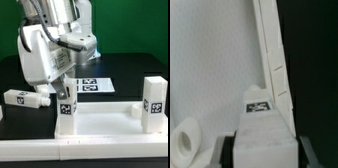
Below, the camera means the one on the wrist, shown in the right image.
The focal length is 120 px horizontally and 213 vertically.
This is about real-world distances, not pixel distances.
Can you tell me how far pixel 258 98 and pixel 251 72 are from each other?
0.073 metres

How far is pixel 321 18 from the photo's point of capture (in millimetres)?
181

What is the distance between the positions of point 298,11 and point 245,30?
82 millimetres

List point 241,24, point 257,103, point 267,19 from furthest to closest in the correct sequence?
1. point 241,24
2. point 267,19
3. point 257,103

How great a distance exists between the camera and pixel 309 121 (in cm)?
19.1

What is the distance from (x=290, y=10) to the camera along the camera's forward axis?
0.178 m

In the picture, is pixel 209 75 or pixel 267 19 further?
pixel 209 75

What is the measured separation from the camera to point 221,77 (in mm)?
178

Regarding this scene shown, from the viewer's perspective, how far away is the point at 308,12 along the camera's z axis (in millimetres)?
179

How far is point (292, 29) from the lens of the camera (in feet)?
0.591

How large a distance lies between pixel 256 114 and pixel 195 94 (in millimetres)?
134

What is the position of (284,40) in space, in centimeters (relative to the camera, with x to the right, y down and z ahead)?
(4.4, -3.6, 18.1)

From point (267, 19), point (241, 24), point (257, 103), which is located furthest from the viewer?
point (241, 24)

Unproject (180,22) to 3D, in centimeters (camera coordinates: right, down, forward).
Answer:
(-10.6, -4.8, 17.0)

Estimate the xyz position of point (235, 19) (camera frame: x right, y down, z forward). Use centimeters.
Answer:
(-2.9, -5.2, 17.3)

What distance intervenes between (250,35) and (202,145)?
0.393 ft

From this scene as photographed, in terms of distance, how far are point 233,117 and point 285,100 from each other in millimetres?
80

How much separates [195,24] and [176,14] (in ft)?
0.089

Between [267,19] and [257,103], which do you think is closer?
[257,103]

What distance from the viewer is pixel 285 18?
179 millimetres

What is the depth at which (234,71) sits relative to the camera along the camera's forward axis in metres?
0.178

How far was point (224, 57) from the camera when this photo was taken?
176 millimetres
